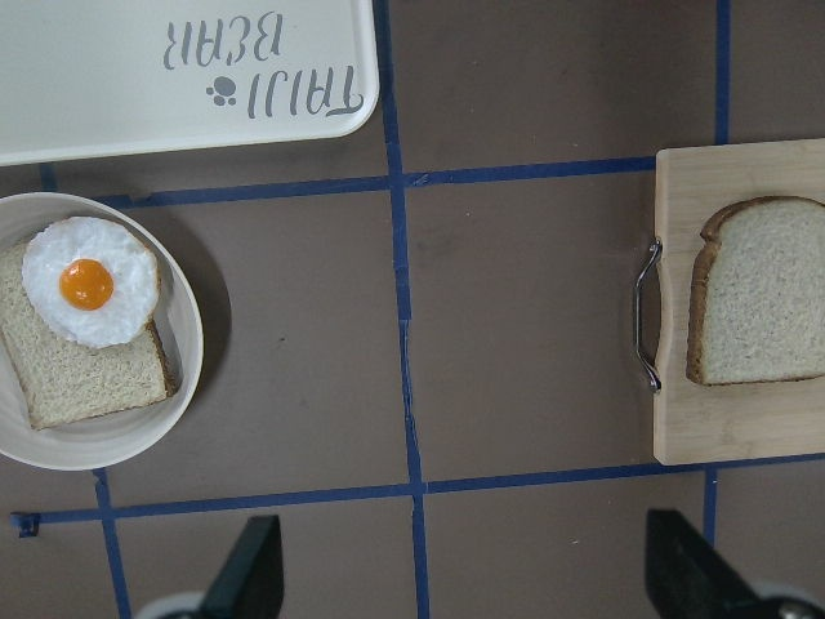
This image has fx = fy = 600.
fingers to the plate located at (81,445) forward along the tool axis (cm): 27
the plate located at (81,445) lateral displacement from the fingertips (cm; count right as positive): -26
